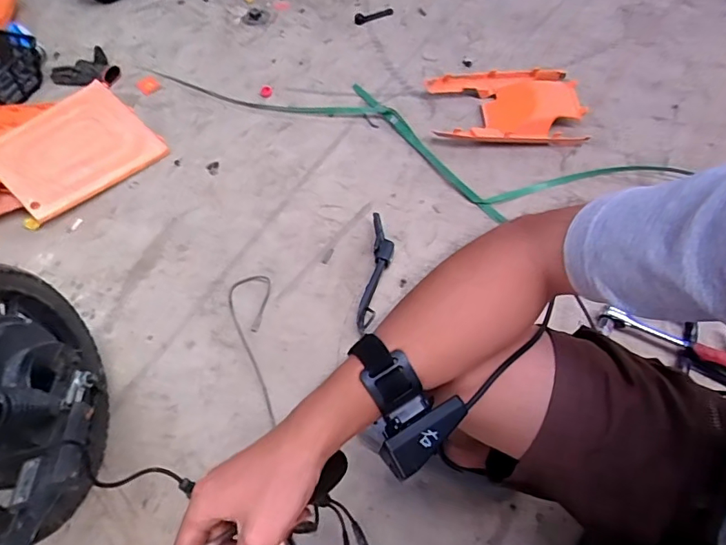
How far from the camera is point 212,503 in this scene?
31.5 centimetres

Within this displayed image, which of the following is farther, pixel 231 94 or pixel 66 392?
pixel 231 94

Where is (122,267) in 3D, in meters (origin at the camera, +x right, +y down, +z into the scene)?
(-0.508, -0.010, 1.031)

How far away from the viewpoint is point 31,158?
110.4cm

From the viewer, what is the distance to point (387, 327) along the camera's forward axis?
355mm

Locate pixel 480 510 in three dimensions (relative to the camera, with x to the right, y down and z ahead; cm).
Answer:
(18.1, 36.5, 73.2)

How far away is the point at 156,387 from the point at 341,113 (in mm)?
783

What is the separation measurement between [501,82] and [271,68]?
0.635 meters

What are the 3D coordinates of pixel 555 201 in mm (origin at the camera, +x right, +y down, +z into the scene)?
(428, -157, 1057)

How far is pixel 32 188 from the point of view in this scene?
1.086m

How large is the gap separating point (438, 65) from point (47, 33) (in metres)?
1.227

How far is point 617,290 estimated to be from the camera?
0.305m

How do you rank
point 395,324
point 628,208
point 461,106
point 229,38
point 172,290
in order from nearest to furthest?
point 628,208 < point 395,324 < point 172,290 < point 461,106 < point 229,38

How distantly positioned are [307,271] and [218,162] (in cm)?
40.6

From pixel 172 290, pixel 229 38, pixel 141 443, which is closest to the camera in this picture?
pixel 141 443

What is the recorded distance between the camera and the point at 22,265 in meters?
1.060

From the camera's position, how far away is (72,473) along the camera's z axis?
57.3 centimetres

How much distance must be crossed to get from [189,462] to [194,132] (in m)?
0.821

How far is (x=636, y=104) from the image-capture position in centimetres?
121.8

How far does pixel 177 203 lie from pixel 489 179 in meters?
0.712

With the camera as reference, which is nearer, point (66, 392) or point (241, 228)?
point (66, 392)

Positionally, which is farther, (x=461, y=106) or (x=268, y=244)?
(x=461, y=106)

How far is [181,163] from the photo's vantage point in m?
1.187
